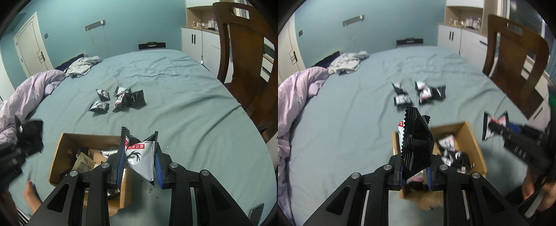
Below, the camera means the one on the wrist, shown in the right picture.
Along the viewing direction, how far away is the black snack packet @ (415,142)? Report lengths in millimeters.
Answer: Approx. 81 millimeters
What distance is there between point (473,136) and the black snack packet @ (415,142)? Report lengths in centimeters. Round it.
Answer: Approx. 19 centimeters
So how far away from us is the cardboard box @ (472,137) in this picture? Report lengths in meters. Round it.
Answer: Approx. 0.21 meters
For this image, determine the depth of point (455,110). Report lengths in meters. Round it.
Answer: Approx. 0.35 meters
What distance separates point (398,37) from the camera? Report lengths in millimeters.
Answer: Approx. 1327 millimeters
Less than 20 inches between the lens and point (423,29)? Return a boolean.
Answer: False
